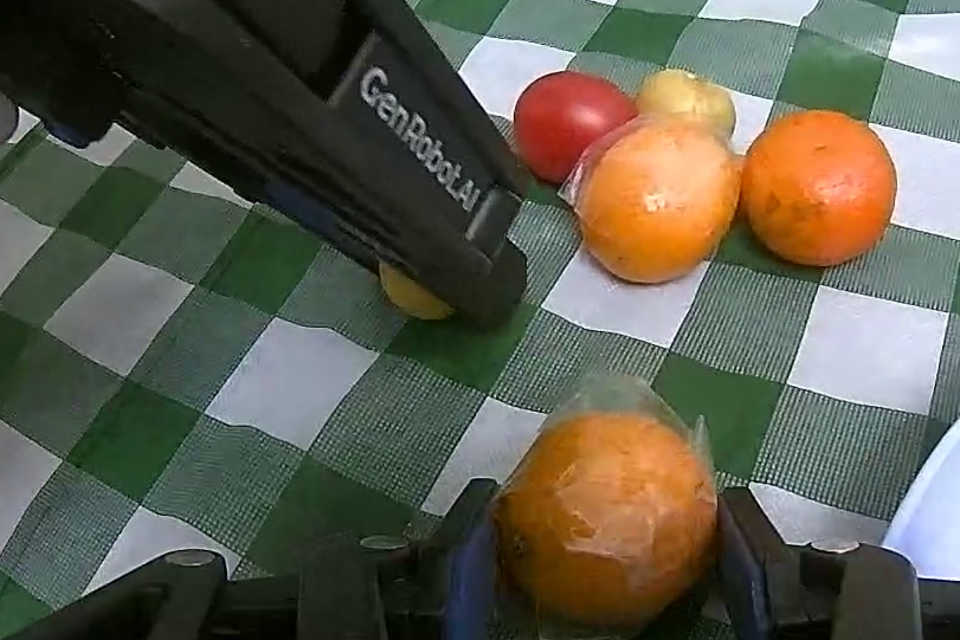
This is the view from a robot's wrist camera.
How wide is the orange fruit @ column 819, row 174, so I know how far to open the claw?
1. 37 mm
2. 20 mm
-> 1
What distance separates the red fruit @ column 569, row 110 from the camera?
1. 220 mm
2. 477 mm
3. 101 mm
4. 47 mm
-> 1
